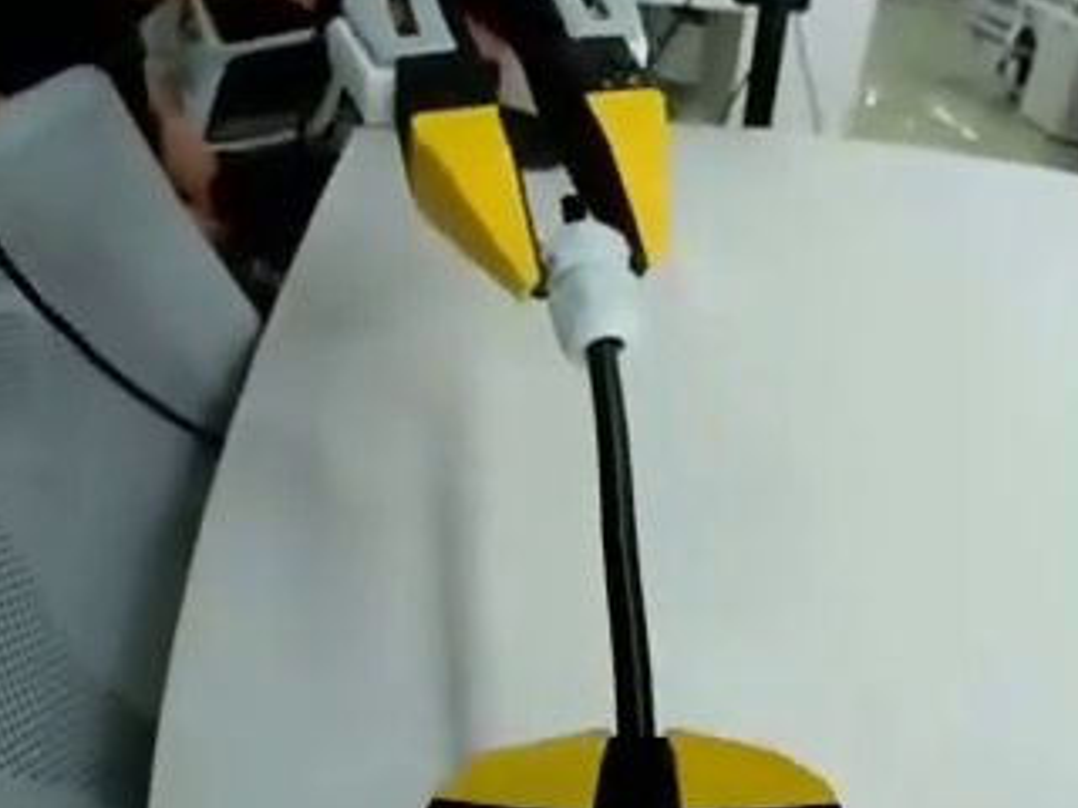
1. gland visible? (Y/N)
Y
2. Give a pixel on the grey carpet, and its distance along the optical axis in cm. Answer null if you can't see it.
null
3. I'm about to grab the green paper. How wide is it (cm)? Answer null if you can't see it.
null
